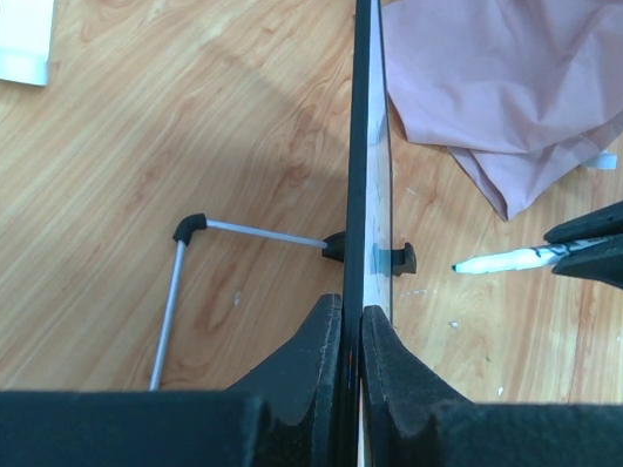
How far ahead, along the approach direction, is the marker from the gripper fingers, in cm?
7.0
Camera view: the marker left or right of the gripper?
right
